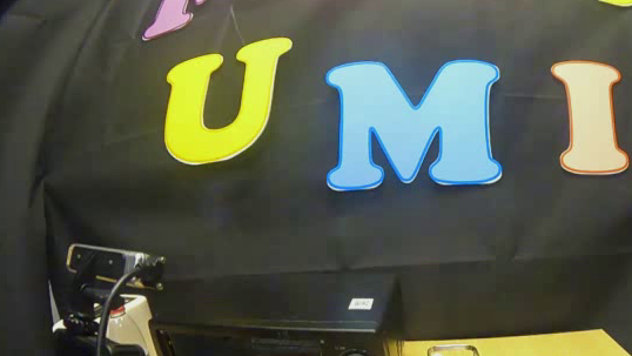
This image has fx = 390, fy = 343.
Of the spot at pixel (282, 321) and the spot at pixel (268, 235), the one with the larger depth is the spot at pixel (268, 235).
Looking at the spot at pixel (425, 306) and the spot at pixel (143, 212), the one further back is the spot at pixel (143, 212).
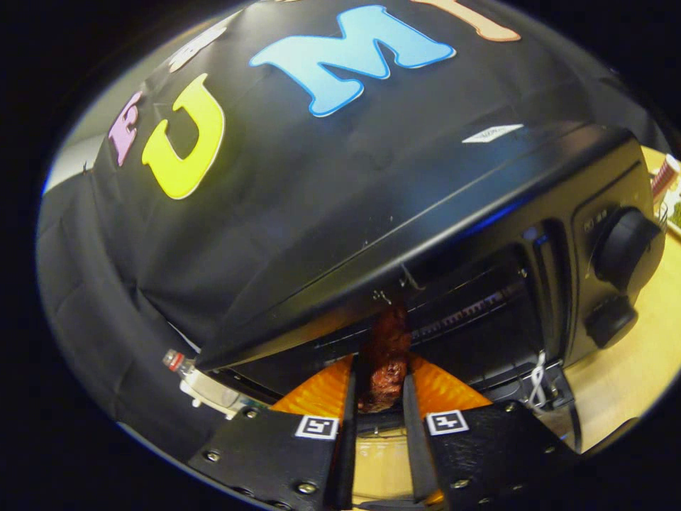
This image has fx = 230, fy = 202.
Of the spot at pixel (179, 311) and the food at (384, 362), the one with the larger depth is the spot at pixel (179, 311).
Looking at the spot at pixel (291, 131) and the spot at pixel (451, 384), the one further back is the spot at pixel (291, 131).
